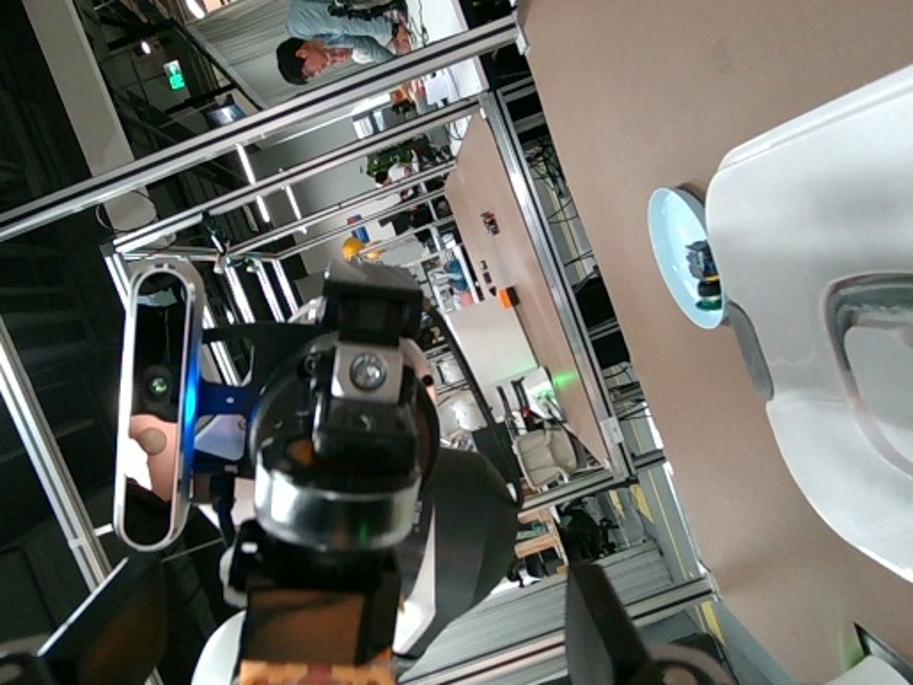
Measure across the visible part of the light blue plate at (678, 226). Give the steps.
True span ~ 18.1 cm
Edges: (668, 188), (700, 325)
Span in the image = sqrt((700 - 668)**2 + (325 - 188)**2) = 141 px
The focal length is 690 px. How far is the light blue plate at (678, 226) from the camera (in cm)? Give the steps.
Depth = focal length * true span / span in the image = 690 * 18.1 / 141 = 88.6 cm
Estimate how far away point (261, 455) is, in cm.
16.2
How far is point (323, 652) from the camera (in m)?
0.14
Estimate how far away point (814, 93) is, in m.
0.52
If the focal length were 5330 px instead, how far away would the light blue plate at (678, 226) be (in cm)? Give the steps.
Depth = focal length * true span / span in the image = 5330 * 18.1 / 141 = 684.2 cm
